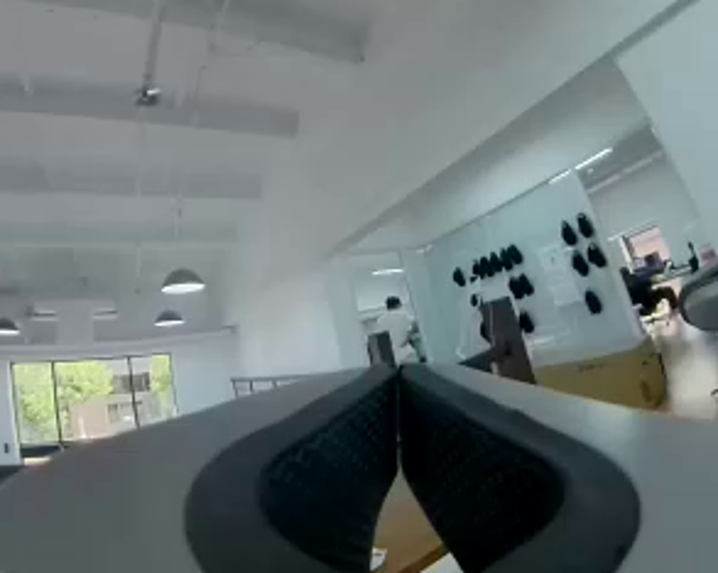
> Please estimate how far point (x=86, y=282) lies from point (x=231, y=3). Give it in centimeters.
~561.7 cm
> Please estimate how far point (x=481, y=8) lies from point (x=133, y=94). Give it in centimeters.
~322.2 cm
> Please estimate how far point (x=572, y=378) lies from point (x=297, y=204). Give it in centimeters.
~340.2 cm
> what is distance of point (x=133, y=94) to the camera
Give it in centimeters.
~296.4 cm
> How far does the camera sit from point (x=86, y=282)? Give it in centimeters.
~579.5 cm
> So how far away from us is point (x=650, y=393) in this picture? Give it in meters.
~2.639 m
